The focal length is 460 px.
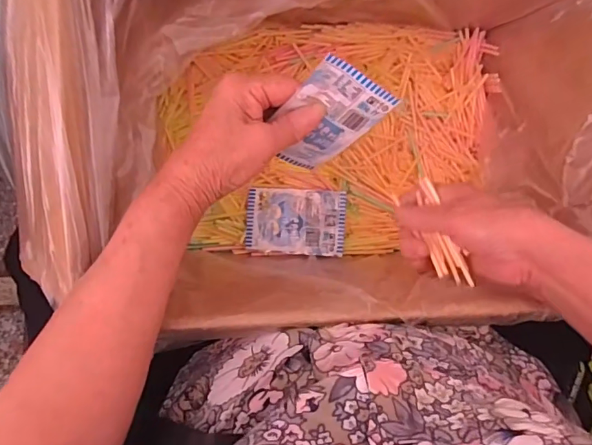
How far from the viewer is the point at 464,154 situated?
20.59 inches

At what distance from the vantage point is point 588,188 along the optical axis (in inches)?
14.31

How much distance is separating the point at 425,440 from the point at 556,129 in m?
0.305

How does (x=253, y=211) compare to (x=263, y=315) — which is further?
(x=253, y=211)

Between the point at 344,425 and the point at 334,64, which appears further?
the point at 334,64

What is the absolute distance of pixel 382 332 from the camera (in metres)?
0.317

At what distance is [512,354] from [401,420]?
197 millimetres

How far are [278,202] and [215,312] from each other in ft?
0.650

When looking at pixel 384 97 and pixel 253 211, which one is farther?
pixel 253 211

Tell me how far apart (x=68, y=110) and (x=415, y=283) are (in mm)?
283

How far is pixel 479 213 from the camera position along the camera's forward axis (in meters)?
0.342

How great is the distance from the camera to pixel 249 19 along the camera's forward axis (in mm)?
347

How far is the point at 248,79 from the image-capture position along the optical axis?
1.012 ft

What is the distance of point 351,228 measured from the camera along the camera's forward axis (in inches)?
20.20

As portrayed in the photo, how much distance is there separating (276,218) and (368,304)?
0.191 meters

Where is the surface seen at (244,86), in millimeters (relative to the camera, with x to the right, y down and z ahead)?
(-34, -90, 306)

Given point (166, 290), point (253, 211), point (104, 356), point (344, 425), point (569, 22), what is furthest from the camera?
point (253, 211)

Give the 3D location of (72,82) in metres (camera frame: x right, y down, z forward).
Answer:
(-0.140, -0.088, 0.287)

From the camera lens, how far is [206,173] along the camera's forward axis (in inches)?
11.74

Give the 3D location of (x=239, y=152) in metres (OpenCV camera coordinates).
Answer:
(-0.037, -0.046, 0.301)

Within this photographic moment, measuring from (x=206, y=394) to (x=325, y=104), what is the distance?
0.219m

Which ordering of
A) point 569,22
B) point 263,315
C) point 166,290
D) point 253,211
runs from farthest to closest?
point 253,211, point 569,22, point 263,315, point 166,290

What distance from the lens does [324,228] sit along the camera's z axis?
49.7cm
